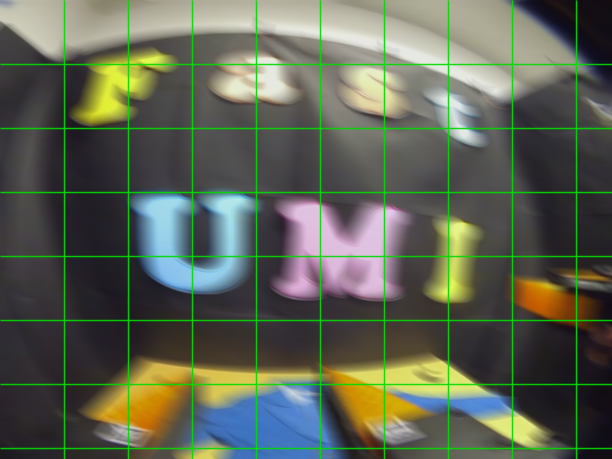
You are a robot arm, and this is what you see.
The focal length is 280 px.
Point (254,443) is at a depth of 381 mm.
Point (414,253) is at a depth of 830 mm.
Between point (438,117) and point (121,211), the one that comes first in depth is point (121,211).
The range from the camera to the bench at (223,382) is 666 mm.
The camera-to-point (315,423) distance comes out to 488 mm.
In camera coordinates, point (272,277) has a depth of 762 mm.
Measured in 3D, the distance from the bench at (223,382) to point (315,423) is 333 mm.
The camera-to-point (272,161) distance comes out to 753 mm.
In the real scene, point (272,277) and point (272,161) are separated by 377 mm, point to point.
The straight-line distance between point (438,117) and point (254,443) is 1237 mm.
